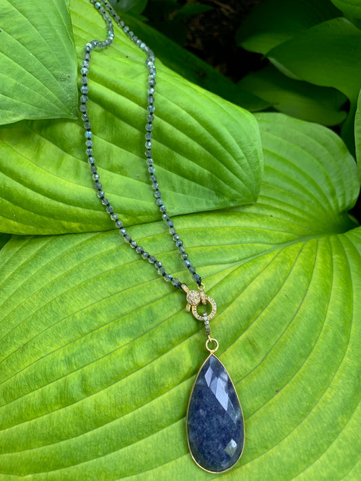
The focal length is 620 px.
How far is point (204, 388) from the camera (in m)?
0.269
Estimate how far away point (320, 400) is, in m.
0.268
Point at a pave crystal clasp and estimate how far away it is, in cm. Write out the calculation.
Position in the image: (198, 300)
Opposite edges: (185, 284), (210, 318)
Apparent span = √((210 − 185)² + (318 − 284)²) = 42 px
Actual span ≈ 1.9 cm
Depth = focal length × actual span / apparent span = 620 × 1.9 / 42 = 28.0 cm
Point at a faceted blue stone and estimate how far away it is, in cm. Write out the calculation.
Position in the image: (215, 419)
Opposite edges: (211, 354), (218, 471)
Apparent span = √((218 − 211)² + (471 − 354)²) = 117 px
Actual span ≈ 5.1 cm
Depth = focal length × actual span / apparent span = 620 × 5.1 / 117 = 27.0 cm
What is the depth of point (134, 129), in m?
0.291
